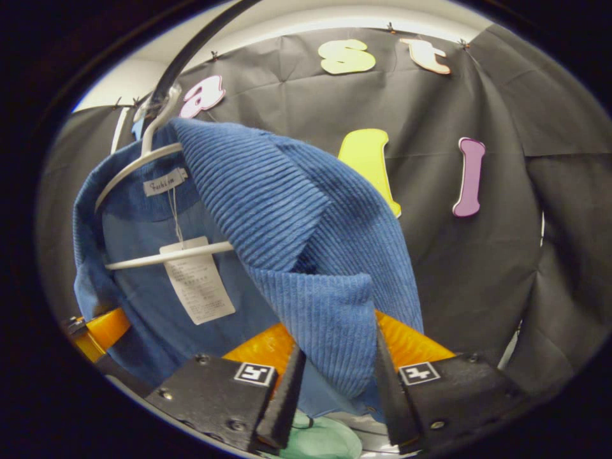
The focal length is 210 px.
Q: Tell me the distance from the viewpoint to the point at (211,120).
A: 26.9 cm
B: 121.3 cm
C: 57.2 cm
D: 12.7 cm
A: C: 57.2 cm
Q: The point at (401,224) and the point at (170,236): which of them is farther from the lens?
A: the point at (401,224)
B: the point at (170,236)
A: A: the point at (401,224)
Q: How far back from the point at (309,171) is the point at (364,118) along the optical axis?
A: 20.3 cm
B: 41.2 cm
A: B: 41.2 cm
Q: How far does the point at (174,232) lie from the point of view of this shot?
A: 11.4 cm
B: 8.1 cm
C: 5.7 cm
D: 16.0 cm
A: D: 16.0 cm
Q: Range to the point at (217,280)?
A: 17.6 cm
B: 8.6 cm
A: A: 17.6 cm
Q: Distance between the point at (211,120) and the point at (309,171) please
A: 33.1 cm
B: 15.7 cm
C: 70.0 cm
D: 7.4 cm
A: C: 70.0 cm
